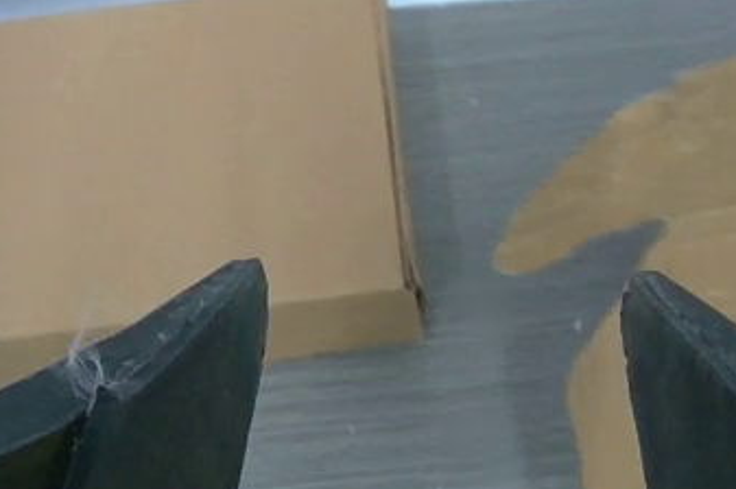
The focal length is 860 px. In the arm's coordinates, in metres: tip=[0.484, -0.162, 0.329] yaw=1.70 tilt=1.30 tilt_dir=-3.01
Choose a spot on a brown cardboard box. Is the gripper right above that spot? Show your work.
Brown cardboard box: pixel (95, 156)
Going straight down, the gripper lands at: (451, 460)
Offset right in the image ≈ -0.181 m
Offset up in the image ≈ 0.142 m
Image right, in the arm's axes = (cos(yaw), sin(yaw)) = (cos(1.70), sin(1.70)) = (-0.129, 0.992)
Image up, in the arm's axes = (-sin(yaw), cos(yaw)) = (-0.992, -0.129)
Move = offset right × image right + offset up × image up = -0.181 × (-0.129, 0.992) + 0.142 × (-0.992, -0.129) = (-0.118, -0.198) m
New position = tip + move = (0.484, -0.162) + (-0.118, -0.198) = (0.366, -0.360) m
Length of the move = √((-0.118)² + (-0.198)²) = 0.230 m
Lined up (within 0.02 m)? 0.230 ≥ 0.02, so no
